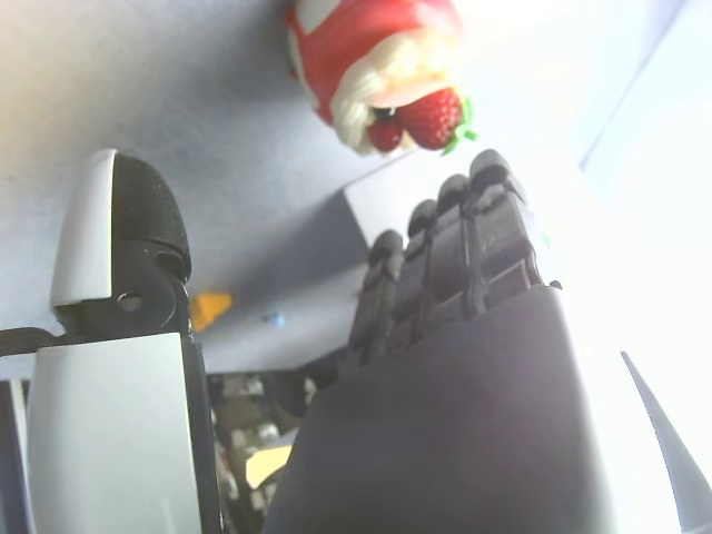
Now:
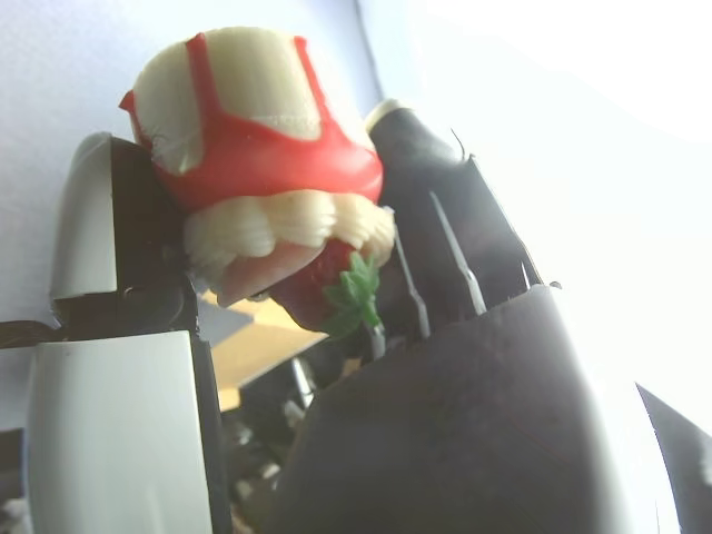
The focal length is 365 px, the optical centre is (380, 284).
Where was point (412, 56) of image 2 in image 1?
[692, 136]
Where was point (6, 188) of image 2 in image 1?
[222, 173]
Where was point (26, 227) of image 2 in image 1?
[216, 214]
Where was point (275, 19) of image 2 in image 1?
[578, 53]
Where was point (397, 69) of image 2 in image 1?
[651, 137]
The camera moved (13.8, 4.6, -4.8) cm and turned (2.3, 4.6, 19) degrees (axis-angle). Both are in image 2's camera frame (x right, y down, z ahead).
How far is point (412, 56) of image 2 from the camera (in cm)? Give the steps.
Same point in image 1: (692, 136)
Lens distortion: small
With the camera's turn undone = (692, 136) rotated by (-2.3, -4.6, -19) degrees = (583, 79)
Disparity in x = 583 - 412 = 171 px
Pixels from centre = 583 - 380 = 203 px
Depth = (focal length * move right - pixels from centre * move ahead) / disparity = (365 * 13.8 - 203 * (-4.8)) / 171 = (5037 - (-974.4)) / 171 = 6011.4 / 171 = 35.2 cm
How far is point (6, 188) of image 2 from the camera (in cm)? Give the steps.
Same point in image 1: (222, 173)
Lens distortion: too large to triangulate
Depth ≈ 23.8 cm
